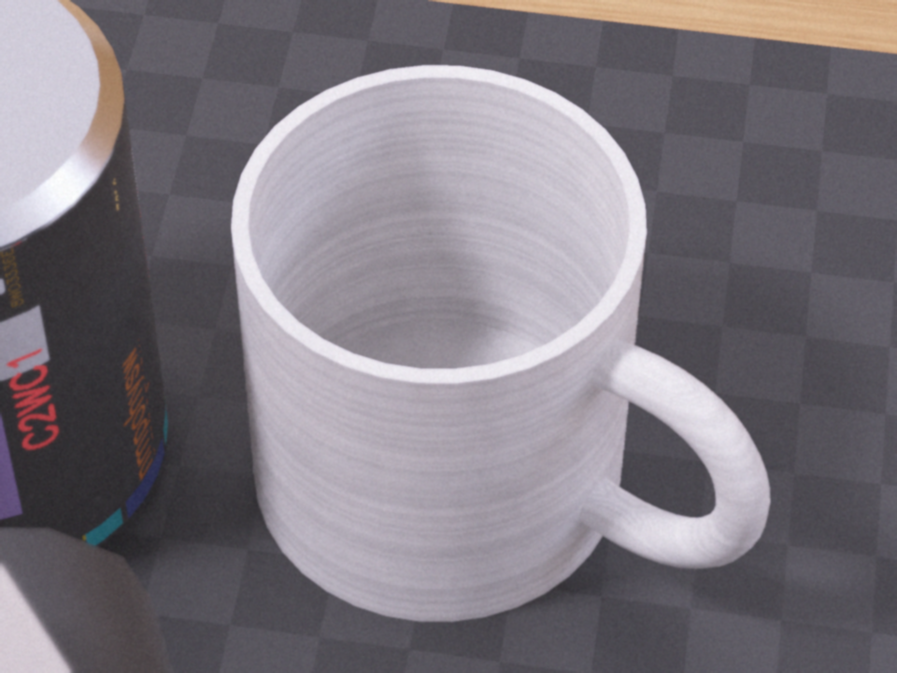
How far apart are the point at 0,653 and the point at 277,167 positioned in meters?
0.26

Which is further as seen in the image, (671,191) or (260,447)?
(671,191)

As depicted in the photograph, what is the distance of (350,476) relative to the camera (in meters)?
0.49

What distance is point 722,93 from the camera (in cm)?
61.9

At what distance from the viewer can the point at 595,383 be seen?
0.49 meters

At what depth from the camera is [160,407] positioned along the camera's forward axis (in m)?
0.54

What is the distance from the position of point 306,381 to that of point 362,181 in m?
0.07

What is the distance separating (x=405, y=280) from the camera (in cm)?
56.0

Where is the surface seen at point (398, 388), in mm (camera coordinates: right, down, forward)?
(-9, 9, 468)

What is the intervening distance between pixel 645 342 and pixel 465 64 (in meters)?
0.09

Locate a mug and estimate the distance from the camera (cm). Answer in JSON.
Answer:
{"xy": [457, 278], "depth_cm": 56.0}

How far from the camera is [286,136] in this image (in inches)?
19.75

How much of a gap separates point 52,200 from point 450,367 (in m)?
0.13

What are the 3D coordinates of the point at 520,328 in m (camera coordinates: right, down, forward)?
(0.016, -0.002, 0.566)

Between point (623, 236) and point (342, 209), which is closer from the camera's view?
point (623, 236)

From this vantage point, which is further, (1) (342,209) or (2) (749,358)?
(2) (749,358)

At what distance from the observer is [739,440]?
1.570ft

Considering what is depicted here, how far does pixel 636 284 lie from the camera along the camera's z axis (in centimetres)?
48.7
